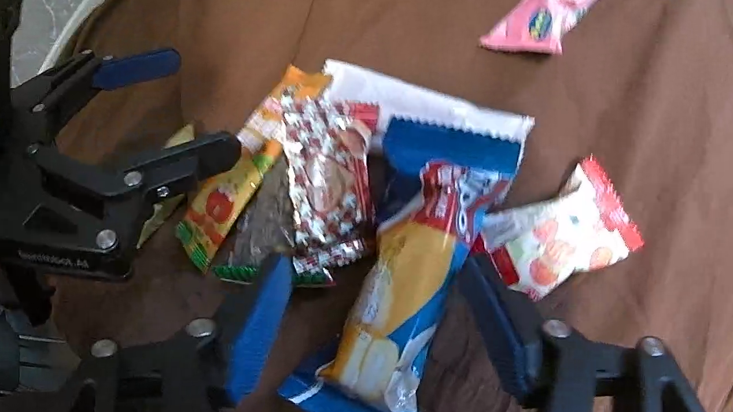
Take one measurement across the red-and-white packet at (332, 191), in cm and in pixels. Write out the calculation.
True span ≈ 3.4 cm
Opposite edges: (289, 190), (369, 193)
Apparent span = √((369 − 289)² + (193 − 190)²) = 80 px
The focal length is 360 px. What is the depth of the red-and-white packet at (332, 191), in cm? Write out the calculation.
Distance = focal length × true span / apparent span = 360 × 3.4 / 80 = 15.3 cm
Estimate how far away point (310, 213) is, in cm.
14.6
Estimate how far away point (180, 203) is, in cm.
20.9
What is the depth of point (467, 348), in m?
0.135
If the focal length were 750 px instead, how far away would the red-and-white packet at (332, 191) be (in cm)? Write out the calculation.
Distance = focal length × true span / apparent span = 750 × 3.4 / 80 = 31.9 cm
